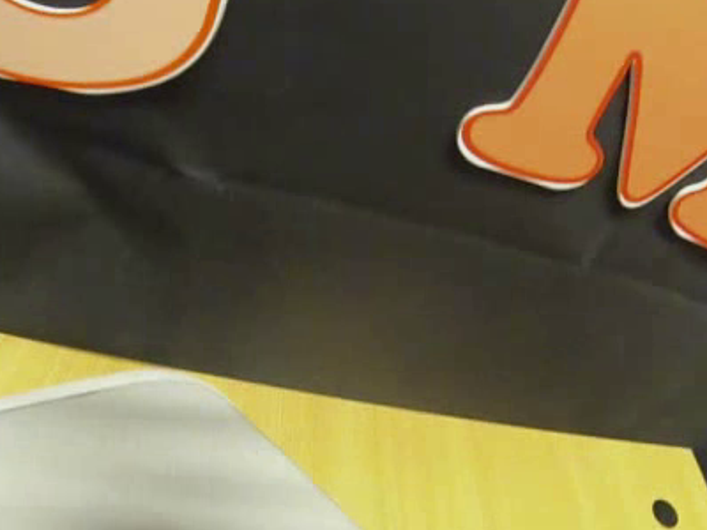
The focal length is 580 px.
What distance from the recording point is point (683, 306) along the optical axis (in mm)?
567

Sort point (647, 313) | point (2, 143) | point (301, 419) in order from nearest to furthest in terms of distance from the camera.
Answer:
point (2, 143) < point (647, 313) < point (301, 419)

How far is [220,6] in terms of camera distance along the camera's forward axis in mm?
345

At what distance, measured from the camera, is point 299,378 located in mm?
660

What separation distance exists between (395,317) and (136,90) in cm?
34.8

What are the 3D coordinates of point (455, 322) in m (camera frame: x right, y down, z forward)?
(0.108, 0.065, 0.587)

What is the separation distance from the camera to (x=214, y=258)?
52.0cm

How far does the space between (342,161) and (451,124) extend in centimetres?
9.4

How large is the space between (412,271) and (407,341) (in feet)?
0.373

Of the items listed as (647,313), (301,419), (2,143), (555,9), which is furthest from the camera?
(301,419)

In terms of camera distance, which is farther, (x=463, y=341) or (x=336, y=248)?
(x=463, y=341)

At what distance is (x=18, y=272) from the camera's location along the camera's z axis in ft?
1.722

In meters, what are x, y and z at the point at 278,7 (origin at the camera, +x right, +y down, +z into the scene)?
(-0.039, -0.205, 0.359)

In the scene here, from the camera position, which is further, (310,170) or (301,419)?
(301,419)

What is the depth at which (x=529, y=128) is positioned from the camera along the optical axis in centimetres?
42.5

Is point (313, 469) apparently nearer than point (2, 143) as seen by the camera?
No

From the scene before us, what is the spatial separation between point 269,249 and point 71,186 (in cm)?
19.1

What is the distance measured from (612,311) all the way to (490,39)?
0.352m

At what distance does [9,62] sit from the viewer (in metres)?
0.362

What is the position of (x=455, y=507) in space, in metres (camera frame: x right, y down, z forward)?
(0.136, 0.316, 0.612)

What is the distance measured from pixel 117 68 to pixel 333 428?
0.512 m

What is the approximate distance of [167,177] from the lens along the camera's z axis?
0.453 m

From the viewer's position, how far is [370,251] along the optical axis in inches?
20.32
